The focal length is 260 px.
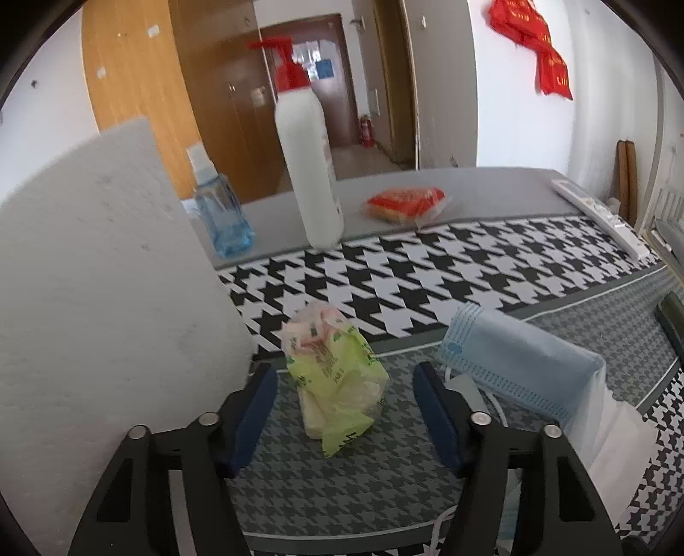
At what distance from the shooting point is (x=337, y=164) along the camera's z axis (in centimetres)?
268.3

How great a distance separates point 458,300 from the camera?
0.180m

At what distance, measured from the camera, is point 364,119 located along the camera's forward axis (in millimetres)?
2832

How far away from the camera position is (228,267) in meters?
0.254

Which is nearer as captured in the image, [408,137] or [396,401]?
[396,401]

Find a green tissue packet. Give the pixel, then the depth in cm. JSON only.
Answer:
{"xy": [338, 377], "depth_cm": 12.5}

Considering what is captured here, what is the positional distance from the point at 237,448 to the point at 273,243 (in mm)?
230

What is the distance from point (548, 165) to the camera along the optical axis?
101.1cm

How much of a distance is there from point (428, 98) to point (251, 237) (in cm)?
166.5

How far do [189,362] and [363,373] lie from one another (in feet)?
0.270

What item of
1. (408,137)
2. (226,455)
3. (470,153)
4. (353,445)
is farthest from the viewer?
(408,137)

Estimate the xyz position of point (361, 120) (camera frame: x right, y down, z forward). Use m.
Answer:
(0.224, -2.297, 2.855)

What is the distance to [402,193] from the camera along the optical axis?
0.848ft

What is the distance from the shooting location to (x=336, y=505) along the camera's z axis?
0.331 ft

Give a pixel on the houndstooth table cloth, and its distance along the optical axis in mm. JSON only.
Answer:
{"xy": [428, 274], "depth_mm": 203}

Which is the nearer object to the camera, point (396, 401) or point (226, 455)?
point (226, 455)

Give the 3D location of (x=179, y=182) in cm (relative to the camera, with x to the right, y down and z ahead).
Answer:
(-83.5, -58.3, 105.5)

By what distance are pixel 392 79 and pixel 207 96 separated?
1.726m

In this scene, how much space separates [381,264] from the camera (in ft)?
0.718

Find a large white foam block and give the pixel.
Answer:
(98,300)
